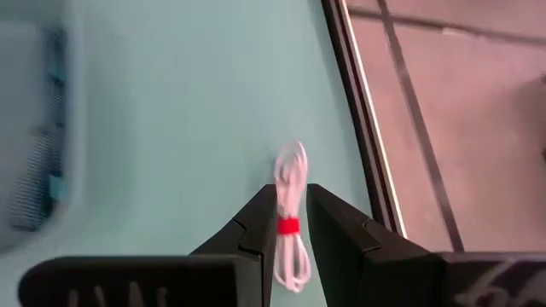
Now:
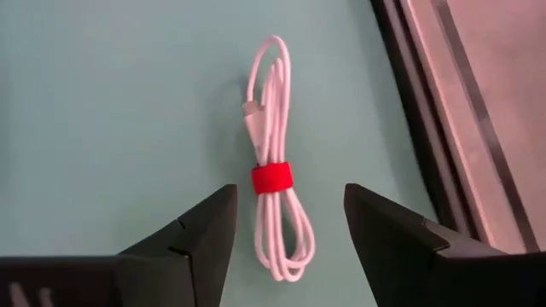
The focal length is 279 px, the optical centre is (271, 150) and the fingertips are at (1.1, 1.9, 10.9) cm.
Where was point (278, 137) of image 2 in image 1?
[295, 202]
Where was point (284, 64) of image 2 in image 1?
[303, 159]
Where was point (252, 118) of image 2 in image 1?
[281, 189]
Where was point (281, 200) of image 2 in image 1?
[290, 240]
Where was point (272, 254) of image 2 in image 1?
[287, 274]
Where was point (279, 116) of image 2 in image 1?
[296, 190]
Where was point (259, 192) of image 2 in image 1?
[281, 234]
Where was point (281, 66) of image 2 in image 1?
[299, 161]
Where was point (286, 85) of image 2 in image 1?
[304, 172]
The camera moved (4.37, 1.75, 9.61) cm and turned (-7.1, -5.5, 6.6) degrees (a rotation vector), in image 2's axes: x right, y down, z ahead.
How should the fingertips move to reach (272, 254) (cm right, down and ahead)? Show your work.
In image 1: (287, 274)
Lens distortion: small
Without the rotation = (287, 274) rotated by (7.1, 5.5, -6.6) degrees = (325, 232)
Disparity in x = 325 - 272 = 53 px
Pixels from centre = 325 - 271 = 54 px
Depth = (focal length · move right - pixels from centre · move ahead) / disparity = (279 · 4.37 - 54 · 9.61) / 53 = (1219.23 - 518.94) / 53 = 700.29 / 53 = 13.2 cm
Right of the camera = (x - centre x) · depth / focal length = (272 - 271) · 13.2 / 279 = 0.0 cm
Down from the camera = (y - centre y) · depth / focal length = (254 - 150) · 13.2 / 279 = 4.9 cm
From the fingertips = (right, down, depth) - fingertips = (0.0, 4.9, 13.2) - (1.1, 1.9, 10.9) = (-1.1, 3.0, 2.3) cm
Between the fingers? no
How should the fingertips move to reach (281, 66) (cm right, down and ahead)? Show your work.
In image 1: (299, 161)
Lens distortion: small
Without the rotation = (299, 161) rotated by (7.1, 5.5, -6.6) degrees = (326, 121)
Disparity in y = 121 - 66 = 55 px
Pixels from centre = 121 - 150 = -29 px
Depth = (focal length · move down - pixels from centre · move ahead) / disparity = (279 · 1.75 - (-29) · 9.61) / 55 = (488.25 - (-278.69)) / 55 = 766.94 / 55 = 13.9 cm
Right of the camera = (x - centre x) · depth / focal length = (281 - 271) · 13.9 / 279 = 0.5 cm
Down from the camera = (y - centre y) · depth / focal length = (66 - 150) · 13.9 / 279 = -4.2 cm
From the fingertips = (right, down, depth) - fingertips = (0.5, -4.2, 13.9) - (1.1, 1.9, 10.9) = (-0.6, -6.1, 3.0) cm
Between the fingers? no
